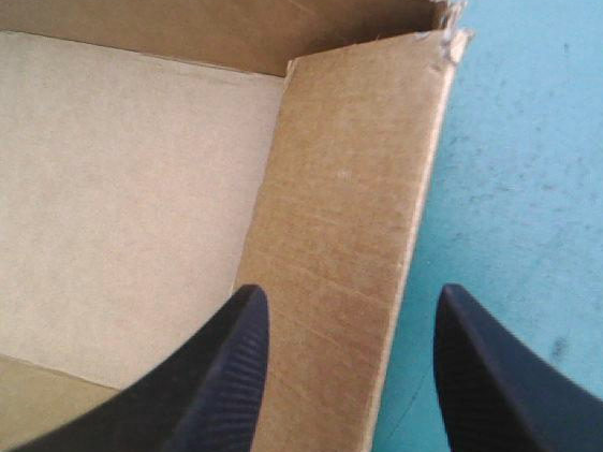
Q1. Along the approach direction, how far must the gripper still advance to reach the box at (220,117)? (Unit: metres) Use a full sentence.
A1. Ignoring sideways offset, the box at (220,117) is ahead of the fingertips along the tool axis by 0.174 m.

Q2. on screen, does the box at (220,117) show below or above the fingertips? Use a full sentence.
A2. The box at (220,117) appears above the fingertips in the photo.

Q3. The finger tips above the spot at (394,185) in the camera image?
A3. No.

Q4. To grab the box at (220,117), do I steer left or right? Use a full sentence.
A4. To reach the box at (220,117), the hand has to go left.

